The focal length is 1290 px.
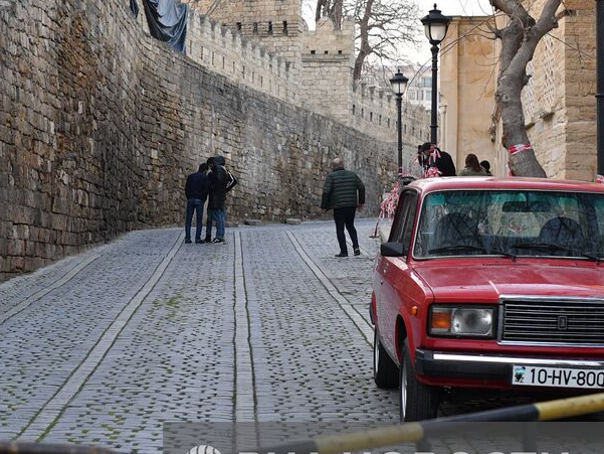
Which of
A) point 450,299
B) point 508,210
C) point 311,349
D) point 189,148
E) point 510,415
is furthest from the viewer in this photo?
point 189,148

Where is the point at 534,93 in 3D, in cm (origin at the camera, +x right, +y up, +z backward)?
(480, 280, -2742)

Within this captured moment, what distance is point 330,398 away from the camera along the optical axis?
27.0ft

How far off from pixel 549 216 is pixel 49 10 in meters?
12.2

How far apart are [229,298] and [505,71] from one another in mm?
5124

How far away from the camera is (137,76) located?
2529cm

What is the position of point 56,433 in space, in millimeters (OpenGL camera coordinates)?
(-1301, -1096, -6796)

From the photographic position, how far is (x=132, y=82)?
24.8 meters

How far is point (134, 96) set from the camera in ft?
81.9

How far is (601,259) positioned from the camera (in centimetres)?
789

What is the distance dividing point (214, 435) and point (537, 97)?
21142 millimetres

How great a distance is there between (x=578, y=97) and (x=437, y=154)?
18.1ft

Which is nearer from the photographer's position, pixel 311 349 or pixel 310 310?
pixel 311 349

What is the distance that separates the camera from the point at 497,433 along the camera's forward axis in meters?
6.87

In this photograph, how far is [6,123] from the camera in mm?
16179

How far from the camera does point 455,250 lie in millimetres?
7902

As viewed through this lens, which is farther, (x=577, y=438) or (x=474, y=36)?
(x=474, y=36)

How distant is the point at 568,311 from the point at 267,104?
2831 cm

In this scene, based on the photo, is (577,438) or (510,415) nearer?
(510,415)

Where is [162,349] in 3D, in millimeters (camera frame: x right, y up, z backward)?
(-1117, -981, -10283)

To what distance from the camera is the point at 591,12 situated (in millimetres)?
24806

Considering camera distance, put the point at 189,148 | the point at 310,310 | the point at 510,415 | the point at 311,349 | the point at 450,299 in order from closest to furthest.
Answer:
1. the point at 510,415
2. the point at 450,299
3. the point at 311,349
4. the point at 310,310
5. the point at 189,148

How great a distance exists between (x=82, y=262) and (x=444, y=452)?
494 inches
